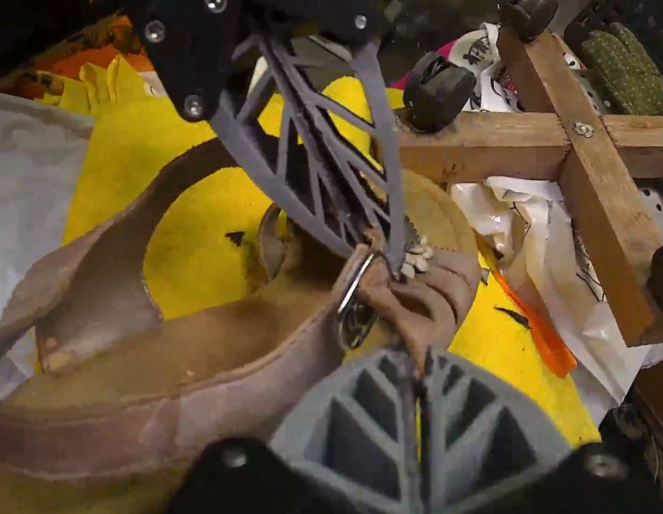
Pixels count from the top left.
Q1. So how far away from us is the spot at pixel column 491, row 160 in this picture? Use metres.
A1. About 0.373 m.

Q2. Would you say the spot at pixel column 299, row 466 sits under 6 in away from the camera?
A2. Yes.

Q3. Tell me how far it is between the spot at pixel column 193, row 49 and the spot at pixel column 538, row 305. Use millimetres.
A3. About 360 mm.

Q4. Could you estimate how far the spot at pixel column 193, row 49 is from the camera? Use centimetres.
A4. About 11.6 cm.

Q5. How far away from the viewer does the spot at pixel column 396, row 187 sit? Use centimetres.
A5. About 13.5 cm.

